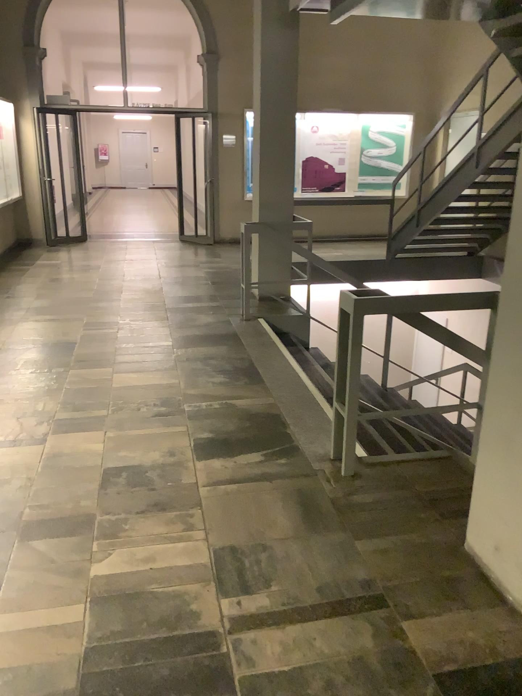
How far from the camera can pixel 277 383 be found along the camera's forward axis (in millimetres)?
3941

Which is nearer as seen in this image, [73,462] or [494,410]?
[494,410]

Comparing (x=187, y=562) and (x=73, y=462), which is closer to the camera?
(x=187, y=562)

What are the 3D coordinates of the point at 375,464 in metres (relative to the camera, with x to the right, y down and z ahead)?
(0.58, 0.62, 2.90)

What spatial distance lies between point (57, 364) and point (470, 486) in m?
3.00

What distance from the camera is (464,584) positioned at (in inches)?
83.0

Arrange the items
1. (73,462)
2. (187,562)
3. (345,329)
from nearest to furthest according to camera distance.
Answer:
(187,562) → (345,329) → (73,462)

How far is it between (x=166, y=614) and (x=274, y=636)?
374mm

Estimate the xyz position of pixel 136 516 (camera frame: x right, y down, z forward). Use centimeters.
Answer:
(-53, 75, 247)

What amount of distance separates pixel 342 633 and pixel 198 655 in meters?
0.47

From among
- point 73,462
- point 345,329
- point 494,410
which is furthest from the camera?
point 73,462

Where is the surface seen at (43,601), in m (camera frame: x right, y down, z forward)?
(-0.75, 0.90, 1.99)

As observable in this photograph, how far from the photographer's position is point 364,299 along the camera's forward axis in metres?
2.67

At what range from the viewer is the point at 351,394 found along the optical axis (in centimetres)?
272

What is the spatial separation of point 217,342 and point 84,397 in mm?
1366

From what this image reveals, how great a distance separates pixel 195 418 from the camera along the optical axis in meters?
3.40

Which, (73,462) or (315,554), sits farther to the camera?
(73,462)

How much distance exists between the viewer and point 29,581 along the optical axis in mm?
2076

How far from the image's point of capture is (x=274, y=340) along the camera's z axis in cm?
490

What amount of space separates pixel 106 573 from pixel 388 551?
1.08 metres

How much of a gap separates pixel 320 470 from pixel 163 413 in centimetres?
108

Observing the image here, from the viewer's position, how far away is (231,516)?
2498 mm

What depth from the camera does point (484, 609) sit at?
1.99 metres
